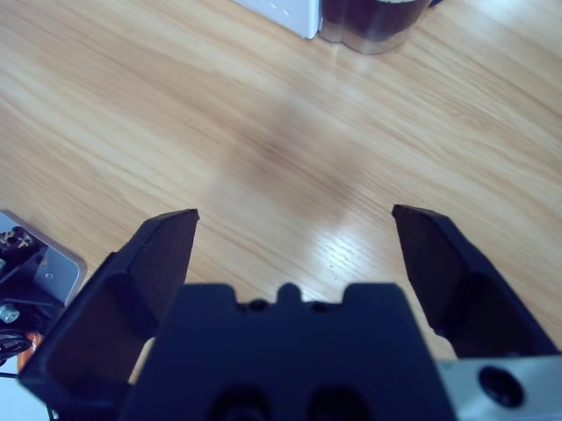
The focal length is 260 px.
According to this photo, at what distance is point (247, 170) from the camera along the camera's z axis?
228mm

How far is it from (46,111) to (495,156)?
39.9 cm

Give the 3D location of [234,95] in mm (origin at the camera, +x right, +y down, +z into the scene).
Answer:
(-46, -110, 223)

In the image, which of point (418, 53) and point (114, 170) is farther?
point (114, 170)

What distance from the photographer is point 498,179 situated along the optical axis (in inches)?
8.49

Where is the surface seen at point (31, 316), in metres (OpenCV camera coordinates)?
(-0.231, 0.084, 0.227)

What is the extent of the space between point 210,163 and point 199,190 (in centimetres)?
2.6

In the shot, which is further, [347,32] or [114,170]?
[114,170]

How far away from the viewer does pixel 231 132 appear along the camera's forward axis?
0.226m

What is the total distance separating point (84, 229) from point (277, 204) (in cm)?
18.1

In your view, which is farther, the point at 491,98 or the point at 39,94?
the point at 39,94

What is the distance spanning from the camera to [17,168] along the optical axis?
9.44 inches

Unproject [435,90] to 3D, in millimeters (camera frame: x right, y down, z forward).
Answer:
(121, -109, 213)

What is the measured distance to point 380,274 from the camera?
228mm

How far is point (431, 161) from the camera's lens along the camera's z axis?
218mm

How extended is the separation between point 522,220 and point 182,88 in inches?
12.27

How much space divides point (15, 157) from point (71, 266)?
0.391 ft

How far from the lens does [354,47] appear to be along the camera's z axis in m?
0.211

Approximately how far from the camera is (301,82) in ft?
0.720

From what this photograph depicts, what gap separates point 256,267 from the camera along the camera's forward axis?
0.766 feet

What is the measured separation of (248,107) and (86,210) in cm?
17.5
